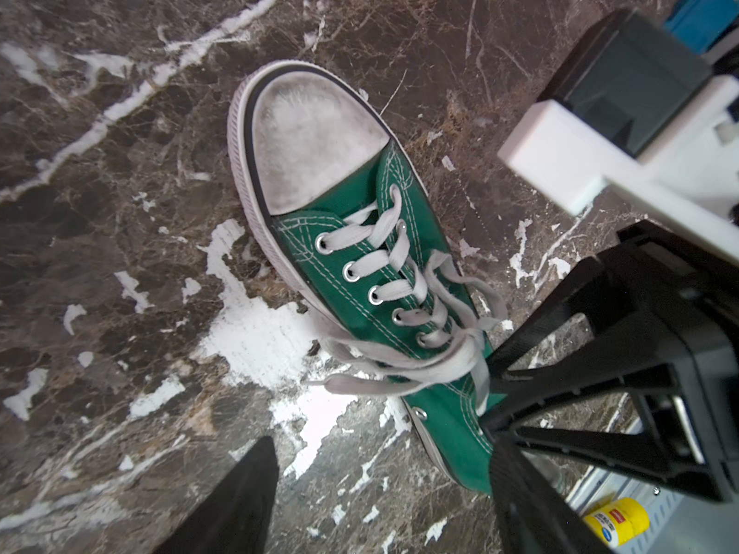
Suppose the small bottle @ column 619, row 520 was accidentally set down in the shoe @ column 342, row 220's spot. To return it, should it go left or right in this view?
Answer:
right
If this photo were rotated 90 degrees clockwise, would the small bottle @ column 619, row 520 be below or above the shoe @ column 342, row 220?
Answer:
below
Suppose a depth sensor's output is colored so far things are bright and near things are dark. Which of the shoe @ column 342, row 220 or the small bottle @ column 619, row 520 shows up brighter?
Answer:
the small bottle
